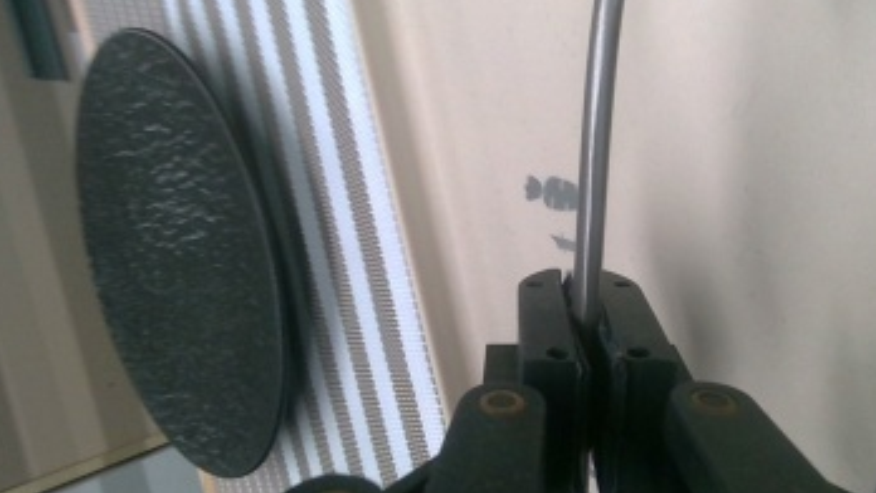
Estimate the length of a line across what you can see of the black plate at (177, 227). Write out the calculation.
True size ≈ 19.8 cm
Opposite edges: (115, 35), (249, 468)
Apparent size = √((249 − 115)² + (468 − 35)²) = 453 px
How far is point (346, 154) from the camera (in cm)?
19.1
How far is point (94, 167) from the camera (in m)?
0.290
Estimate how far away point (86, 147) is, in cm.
28.7
